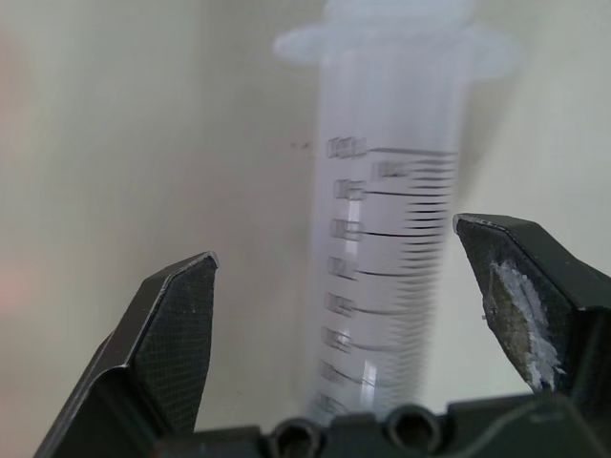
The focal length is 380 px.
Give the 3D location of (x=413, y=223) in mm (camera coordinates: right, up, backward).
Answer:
(24, 1, -81)

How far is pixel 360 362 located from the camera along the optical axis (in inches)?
3.70

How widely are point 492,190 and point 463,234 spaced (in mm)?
23

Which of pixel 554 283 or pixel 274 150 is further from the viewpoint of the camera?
pixel 274 150

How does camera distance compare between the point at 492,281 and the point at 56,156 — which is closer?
the point at 492,281

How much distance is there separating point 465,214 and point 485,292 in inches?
0.88

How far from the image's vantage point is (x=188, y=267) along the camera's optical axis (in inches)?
3.48

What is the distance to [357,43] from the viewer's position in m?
0.076

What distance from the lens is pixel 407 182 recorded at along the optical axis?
0.262ft

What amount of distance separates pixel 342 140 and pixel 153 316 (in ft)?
0.172

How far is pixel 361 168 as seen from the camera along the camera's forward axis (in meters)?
0.081

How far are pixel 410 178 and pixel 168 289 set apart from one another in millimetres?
55

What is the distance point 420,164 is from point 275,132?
0.047 meters

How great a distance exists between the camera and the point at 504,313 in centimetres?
7.7

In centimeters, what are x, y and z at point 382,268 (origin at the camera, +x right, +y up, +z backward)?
(1.8, -0.9, -8.3)

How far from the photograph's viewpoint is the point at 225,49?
0.109 m

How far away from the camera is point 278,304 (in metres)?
0.108

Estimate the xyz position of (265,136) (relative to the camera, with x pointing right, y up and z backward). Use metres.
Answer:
(-0.010, 0.027, -0.112)

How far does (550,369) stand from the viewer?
2.56 inches

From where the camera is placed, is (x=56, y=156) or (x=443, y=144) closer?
(x=443, y=144)
